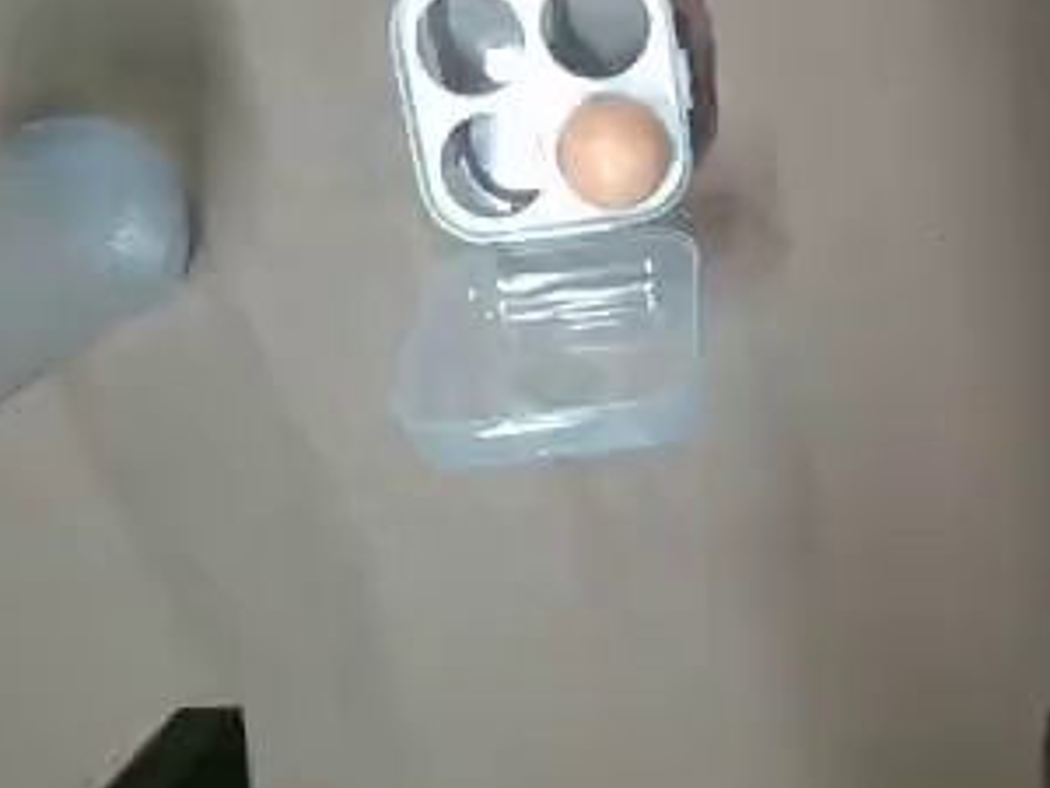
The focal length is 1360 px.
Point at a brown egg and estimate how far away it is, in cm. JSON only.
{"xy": [617, 148], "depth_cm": 48.3}
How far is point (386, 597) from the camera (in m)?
0.59
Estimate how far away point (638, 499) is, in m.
0.58
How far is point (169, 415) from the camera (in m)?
0.57
